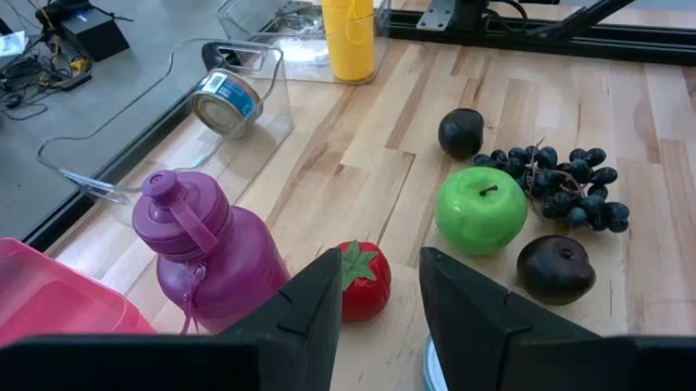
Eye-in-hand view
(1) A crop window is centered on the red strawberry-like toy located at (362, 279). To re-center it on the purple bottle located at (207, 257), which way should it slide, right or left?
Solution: Left
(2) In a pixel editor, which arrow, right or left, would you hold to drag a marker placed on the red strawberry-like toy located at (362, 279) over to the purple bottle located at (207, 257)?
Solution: Left
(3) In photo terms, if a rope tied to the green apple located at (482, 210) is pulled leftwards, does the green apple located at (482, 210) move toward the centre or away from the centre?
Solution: Toward the centre
